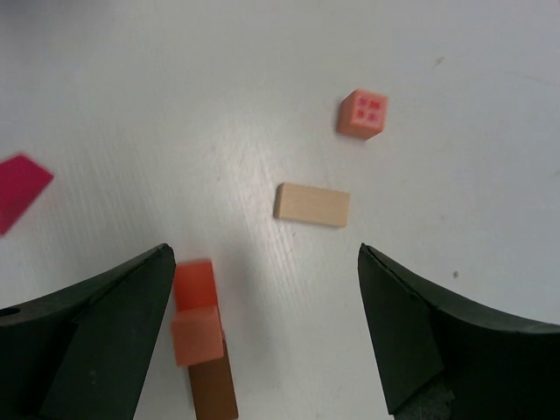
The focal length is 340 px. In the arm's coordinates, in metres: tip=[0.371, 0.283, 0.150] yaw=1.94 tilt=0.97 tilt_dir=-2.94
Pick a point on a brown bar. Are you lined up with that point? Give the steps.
Brown bar: pixel (211, 376)
Spot straight below the gripper: (235, 245)
Offset right in the image ~ -0.018 m
Offset up in the image ~ -0.095 m
Image right, in the arm's axes = (cos(yaw), sin(yaw)) = (cos(1.94), sin(1.94)) = (-0.361, 0.933)
Image up, in the arm's axes = (-sin(yaw), cos(yaw)) = (-0.933, -0.361)
Move = offset right * image right + offset up * image up = -0.018 * (-0.361, 0.933) + (-0.095) * (-0.933, -0.361) = (0.095, 0.018) m
Goal = tip + move = (0.371, 0.283) + (0.095, 0.018) = (0.466, 0.301) m
Distance to move = sqrt(0.095**2 + 0.018**2) = 0.097 m
Lined up (within 0.02 m)? 0.097 >= 0.02, so no
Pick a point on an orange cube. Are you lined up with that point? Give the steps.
Orange cube: pixel (195, 327)
Spot straight below the gripper: (235, 245)
Offset right in the image ~ -0.030 m
Offset up in the image ~ -0.052 m
Image right, in the arm's axes = (cos(yaw), sin(yaw)) = (cos(1.94), sin(1.94)) = (-0.361, 0.933)
Image up, in the arm's axes = (-sin(yaw), cos(yaw)) = (-0.933, -0.361)
Move = offset right * image right + offset up * image up = -0.030 * (-0.361, 0.933) + (-0.052) * (-0.933, -0.361) = (0.059, -0.009) m
Goal = tip + move = (0.371, 0.283) + (0.059, -0.009) = (0.430, 0.274) m
Distance to move = sqrt(0.059**2 + (-0.009)**2) = 0.060 m
Lined up (within 0.02 m)? 0.060 >= 0.02, so no
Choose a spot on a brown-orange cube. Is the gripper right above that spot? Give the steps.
Brown-orange cube: pixel (362, 114)
Spot straight below the gripper: (235, 245)
Offset right in the image ~ 0.099 m
Offset up in the image ~ 0.106 m
Image right, in the arm's axes = (cos(yaw), sin(yaw)) = (cos(1.94), sin(1.94)) = (-0.361, 0.933)
Image up, in the arm's axes = (-sin(yaw), cos(yaw)) = (-0.933, -0.361)
Move = offset right * image right + offset up * image up = 0.099 * (-0.361, 0.933) + 0.106 * (-0.933, -0.361) = (-0.135, 0.054) m
Goal = tip + move = (0.371, 0.283) + (-0.135, 0.054) = (0.236, 0.337) m
Distance to move = sqrt((-0.135)**2 + 0.054**2) = 0.145 m
Lined up (within 0.02 m)? 0.145 >= 0.02, so no
